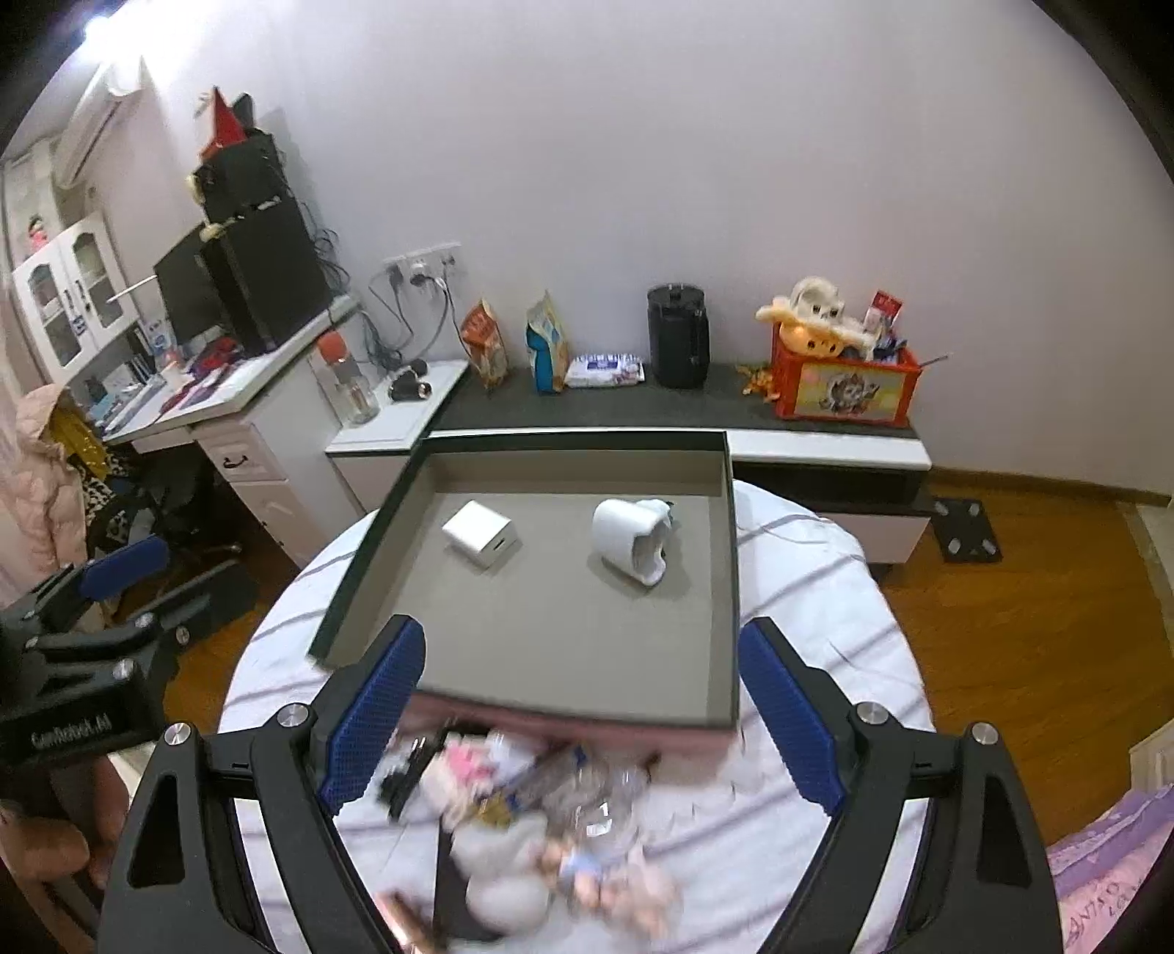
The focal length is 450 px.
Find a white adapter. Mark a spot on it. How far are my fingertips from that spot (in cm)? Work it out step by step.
Where the fingertips would meet: at (581, 628), depth ≈ 12.9 cm
White adapter: at (478, 531), depth ≈ 36.5 cm
Ahead = object depth − fingertip depth = 36.5 − 12.9 = 23.6 cm
Right of the fingertips ≈ -8.3 cm
Down from the fingertips ≈ -1.4 cm
Distance = √(ahead² + right² + down²) = √(23.6² + (-8.3)² + (-1.4)²) = 25.1 cm
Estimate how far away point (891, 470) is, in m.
0.800
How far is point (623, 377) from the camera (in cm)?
108.8
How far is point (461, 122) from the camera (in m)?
0.762
